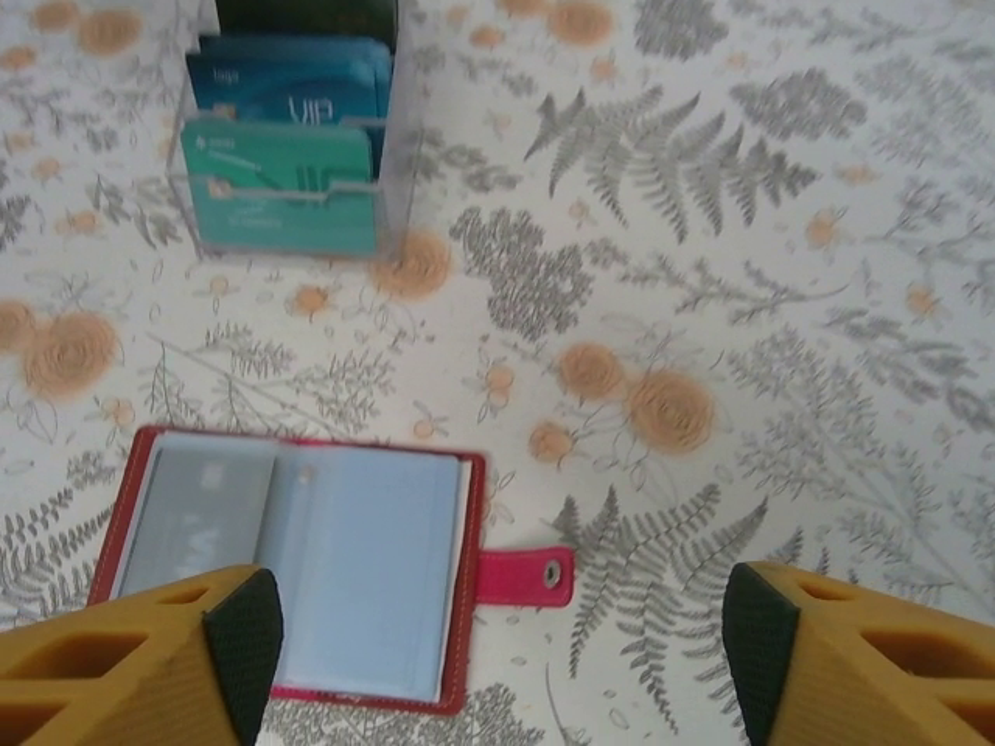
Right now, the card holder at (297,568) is 19 cm from the gripper tips.
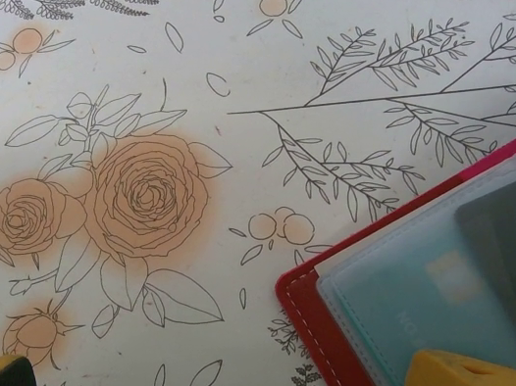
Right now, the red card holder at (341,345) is 4 cm from the gripper tips.
